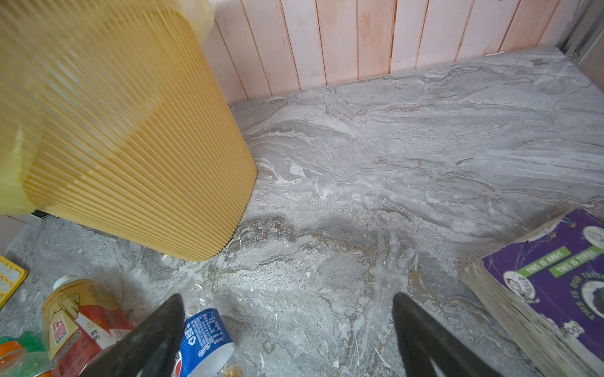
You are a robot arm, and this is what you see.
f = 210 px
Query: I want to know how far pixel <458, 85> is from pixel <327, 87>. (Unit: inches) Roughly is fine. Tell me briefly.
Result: Just about 9 inches.
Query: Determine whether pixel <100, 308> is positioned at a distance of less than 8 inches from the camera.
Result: no
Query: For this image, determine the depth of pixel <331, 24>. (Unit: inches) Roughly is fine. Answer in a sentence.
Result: Its depth is about 16 inches.
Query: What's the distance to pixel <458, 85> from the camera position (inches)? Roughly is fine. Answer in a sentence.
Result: Pixel <458, 85> sits about 14 inches away.
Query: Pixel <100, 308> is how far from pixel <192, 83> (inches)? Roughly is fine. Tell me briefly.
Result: Approximately 12 inches.
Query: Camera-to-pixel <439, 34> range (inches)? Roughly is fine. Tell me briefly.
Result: About 16 inches.
